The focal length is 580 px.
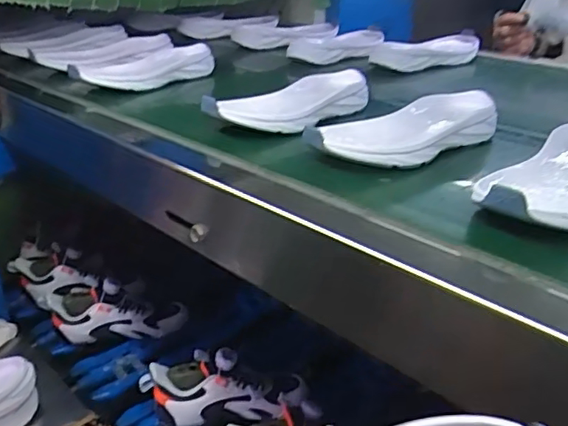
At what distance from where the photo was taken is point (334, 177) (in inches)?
20.22

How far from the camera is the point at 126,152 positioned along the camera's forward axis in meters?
0.568

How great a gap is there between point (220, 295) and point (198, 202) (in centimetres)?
54.9

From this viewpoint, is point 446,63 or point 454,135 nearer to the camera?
point 454,135

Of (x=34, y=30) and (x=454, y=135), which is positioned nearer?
(x=454, y=135)

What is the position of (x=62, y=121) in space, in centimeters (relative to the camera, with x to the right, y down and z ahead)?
(-24.7, -10.2, 65.0)

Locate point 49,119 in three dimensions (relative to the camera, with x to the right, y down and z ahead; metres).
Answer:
(-0.269, -0.107, 0.667)

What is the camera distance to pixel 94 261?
110.1 cm

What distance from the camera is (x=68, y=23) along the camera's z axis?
106.7cm

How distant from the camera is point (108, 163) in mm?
603

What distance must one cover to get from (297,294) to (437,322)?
0.390ft

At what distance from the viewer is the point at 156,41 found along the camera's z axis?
3.048 feet

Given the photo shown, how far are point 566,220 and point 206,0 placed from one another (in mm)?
851

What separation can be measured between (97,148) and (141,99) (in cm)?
16.9

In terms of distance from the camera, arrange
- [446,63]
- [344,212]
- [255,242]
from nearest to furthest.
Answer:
[344,212] < [255,242] < [446,63]

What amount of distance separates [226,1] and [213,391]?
0.744 m

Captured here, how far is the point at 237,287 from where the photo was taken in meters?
1.028

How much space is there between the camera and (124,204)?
0.608m

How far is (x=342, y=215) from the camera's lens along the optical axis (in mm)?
412

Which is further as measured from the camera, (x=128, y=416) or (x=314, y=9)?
(x=314, y=9)

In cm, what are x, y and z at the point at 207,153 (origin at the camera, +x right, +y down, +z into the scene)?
(-7.1, -5.5, 54.1)

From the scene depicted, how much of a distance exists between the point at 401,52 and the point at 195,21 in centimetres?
46.2

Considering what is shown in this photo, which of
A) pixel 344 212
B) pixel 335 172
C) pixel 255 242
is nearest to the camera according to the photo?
pixel 344 212
